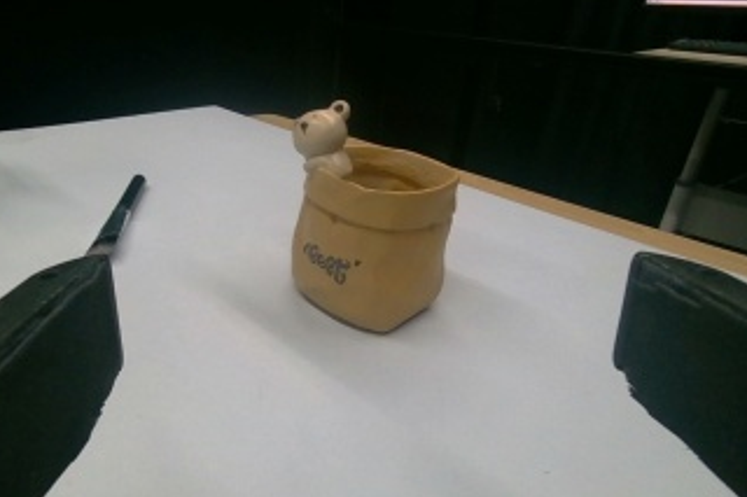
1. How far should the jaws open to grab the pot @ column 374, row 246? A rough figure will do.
0.08 meters
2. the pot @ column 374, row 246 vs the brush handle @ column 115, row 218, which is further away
the brush handle
